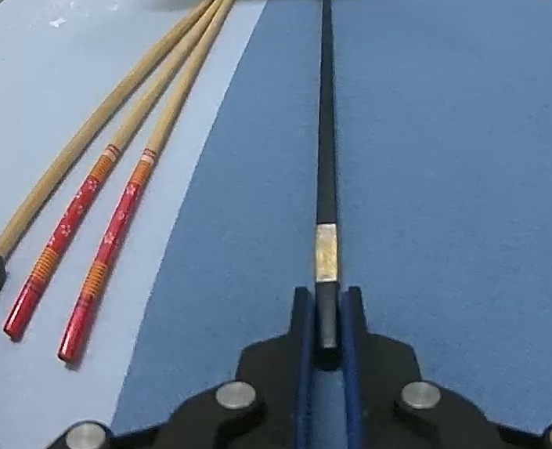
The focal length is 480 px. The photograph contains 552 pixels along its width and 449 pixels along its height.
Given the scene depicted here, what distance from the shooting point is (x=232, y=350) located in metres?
0.131

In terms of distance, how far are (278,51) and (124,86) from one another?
7.9cm

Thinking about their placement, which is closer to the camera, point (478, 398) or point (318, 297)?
point (478, 398)

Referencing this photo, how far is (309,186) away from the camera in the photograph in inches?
6.48

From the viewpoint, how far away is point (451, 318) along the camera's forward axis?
12.4 cm

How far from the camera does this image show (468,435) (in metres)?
0.069

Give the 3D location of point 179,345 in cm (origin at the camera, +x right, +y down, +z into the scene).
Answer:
(-2.8, 3.5, 13.6)

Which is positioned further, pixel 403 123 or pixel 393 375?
pixel 403 123

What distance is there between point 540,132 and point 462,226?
5.8 cm

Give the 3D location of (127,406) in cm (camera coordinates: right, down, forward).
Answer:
(-4.3, 5.2, 12.6)

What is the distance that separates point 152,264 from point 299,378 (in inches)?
3.25

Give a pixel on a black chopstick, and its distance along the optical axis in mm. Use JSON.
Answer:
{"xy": [326, 112], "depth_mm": 183}

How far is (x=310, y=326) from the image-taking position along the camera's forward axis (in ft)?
0.365

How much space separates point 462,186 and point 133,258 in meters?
0.114

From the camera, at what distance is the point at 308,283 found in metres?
0.141

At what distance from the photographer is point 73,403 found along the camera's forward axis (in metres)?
0.129

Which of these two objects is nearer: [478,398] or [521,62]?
[478,398]

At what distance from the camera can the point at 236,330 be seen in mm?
135
